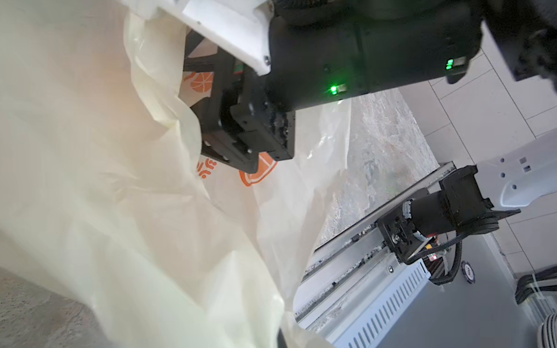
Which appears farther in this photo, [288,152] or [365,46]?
[288,152]

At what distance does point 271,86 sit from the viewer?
0.184 meters

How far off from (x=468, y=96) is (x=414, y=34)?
73.4cm

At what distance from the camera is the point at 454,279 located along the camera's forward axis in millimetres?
608

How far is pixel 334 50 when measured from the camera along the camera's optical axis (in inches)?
6.51

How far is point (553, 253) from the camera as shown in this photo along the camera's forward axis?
750 mm

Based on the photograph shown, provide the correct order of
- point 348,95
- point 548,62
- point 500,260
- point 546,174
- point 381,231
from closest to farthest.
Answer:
point 548,62
point 348,95
point 546,174
point 381,231
point 500,260

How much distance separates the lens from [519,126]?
719 mm

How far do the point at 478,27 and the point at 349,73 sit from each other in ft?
0.206

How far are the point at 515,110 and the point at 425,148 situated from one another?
19.7cm

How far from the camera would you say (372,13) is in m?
0.146

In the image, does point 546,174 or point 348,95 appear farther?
point 546,174

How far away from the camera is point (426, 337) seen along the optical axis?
19.28 inches

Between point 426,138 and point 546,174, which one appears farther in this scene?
point 426,138

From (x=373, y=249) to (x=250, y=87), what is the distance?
391mm

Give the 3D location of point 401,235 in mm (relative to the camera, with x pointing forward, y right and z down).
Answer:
(526, 195, 91)

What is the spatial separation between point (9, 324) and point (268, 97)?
0.748 feet

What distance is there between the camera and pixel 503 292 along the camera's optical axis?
72.0 cm

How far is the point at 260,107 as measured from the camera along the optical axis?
175mm

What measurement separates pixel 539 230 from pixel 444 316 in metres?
0.402

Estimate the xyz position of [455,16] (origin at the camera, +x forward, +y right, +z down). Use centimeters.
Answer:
(15.0, 8.4, -7.1)

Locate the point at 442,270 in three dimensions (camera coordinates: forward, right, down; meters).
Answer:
(0.591, 0.289, 0.157)

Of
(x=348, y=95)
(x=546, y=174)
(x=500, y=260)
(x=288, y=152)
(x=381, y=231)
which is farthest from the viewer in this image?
(x=500, y=260)
